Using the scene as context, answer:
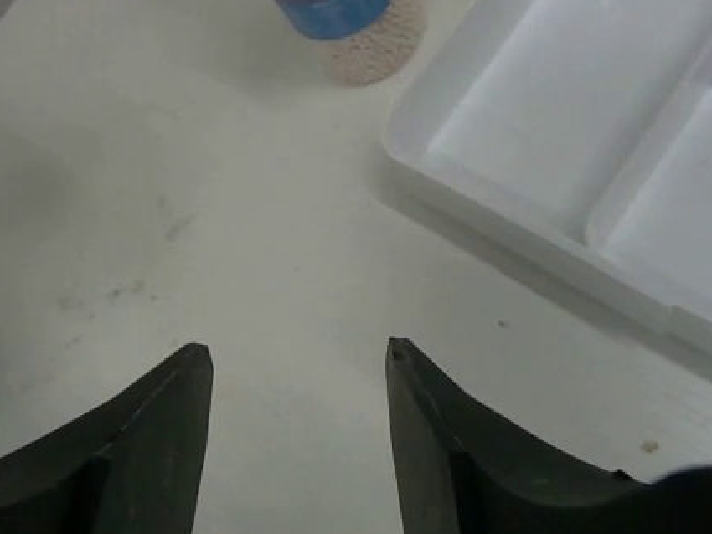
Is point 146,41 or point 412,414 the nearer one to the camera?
point 412,414

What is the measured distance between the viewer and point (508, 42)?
0.316 metres

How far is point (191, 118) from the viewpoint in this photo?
383 mm

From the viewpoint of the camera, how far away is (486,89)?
31.4 cm

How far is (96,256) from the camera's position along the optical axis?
37.2cm

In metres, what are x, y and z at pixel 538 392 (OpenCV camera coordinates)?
(0.071, 0.049, 0.262)

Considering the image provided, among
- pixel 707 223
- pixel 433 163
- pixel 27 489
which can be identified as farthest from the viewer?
pixel 433 163

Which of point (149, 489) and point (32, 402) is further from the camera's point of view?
point (32, 402)

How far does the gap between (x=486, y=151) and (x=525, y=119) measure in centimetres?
2.2

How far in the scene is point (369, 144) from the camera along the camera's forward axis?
330mm

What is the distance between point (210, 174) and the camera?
0.362m

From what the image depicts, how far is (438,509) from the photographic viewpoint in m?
0.086

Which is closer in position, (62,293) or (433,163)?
(433,163)

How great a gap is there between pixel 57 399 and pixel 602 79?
1.035ft

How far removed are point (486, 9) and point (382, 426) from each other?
7.34 inches

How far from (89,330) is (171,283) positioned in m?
0.056

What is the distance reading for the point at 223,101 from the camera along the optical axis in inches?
14.87

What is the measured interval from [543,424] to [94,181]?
293 millimetres

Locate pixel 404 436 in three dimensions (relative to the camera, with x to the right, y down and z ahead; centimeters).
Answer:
(0.9, 3.1, 12.0)

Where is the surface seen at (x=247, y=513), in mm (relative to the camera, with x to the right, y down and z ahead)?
(-48, 109, 287)

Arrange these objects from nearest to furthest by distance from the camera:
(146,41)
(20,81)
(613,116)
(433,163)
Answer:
(613,116), (433,163), (146,41), (20,81)

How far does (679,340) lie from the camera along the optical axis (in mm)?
248

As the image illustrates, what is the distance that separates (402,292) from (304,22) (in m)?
0.132
